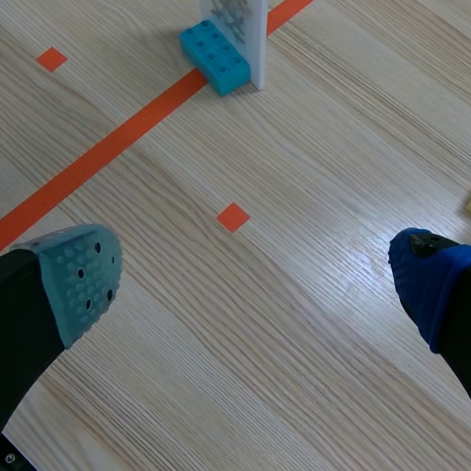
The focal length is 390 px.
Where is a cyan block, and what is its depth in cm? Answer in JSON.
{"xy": [204, 45], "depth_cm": 33.7}
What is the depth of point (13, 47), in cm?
33.6
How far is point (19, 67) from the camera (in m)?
0.331
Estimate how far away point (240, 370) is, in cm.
27.7
